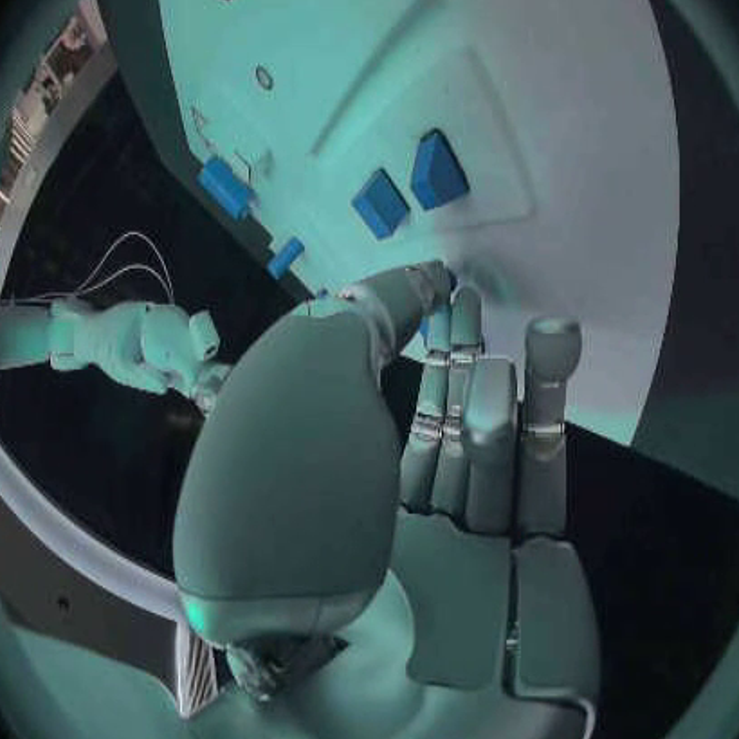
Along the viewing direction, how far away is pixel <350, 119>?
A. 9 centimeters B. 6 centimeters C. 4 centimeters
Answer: A.
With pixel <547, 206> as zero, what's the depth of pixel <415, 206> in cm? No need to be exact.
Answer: 4 centimeters
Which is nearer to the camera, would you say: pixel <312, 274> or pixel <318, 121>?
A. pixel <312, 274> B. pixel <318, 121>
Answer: B.
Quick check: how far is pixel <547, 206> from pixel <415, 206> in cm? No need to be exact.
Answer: 6 centimeters
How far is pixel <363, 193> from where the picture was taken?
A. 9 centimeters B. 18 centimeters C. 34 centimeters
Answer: A.
